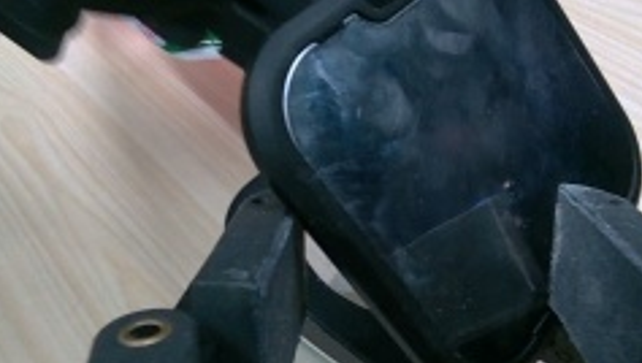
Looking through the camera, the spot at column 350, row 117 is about 11.4 cm away.
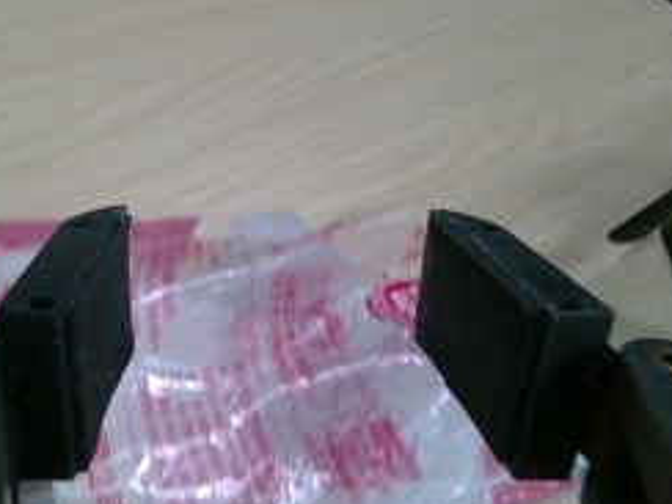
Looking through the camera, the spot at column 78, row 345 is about 7.2 cm away.
